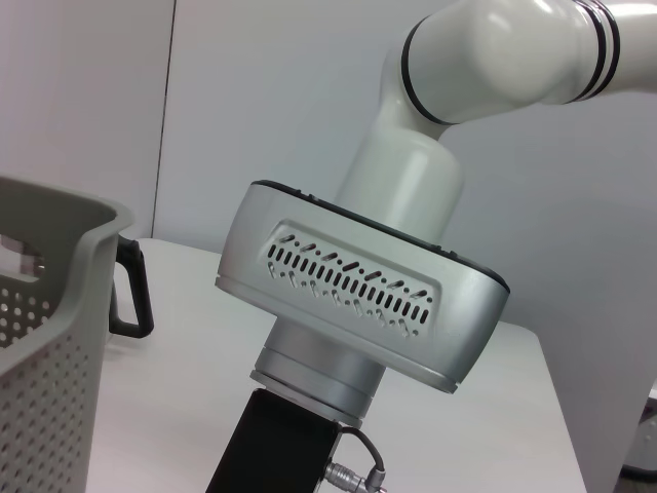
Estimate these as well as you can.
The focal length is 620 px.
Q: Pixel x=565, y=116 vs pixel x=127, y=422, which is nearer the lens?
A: pixel x=127, y=422
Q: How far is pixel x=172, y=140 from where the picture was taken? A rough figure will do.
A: 92 cm
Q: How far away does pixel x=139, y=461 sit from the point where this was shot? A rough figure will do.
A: 45 cm
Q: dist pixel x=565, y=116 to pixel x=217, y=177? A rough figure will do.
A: 49 cm
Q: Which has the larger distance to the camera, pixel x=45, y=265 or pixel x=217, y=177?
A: pixel x=217, y=177
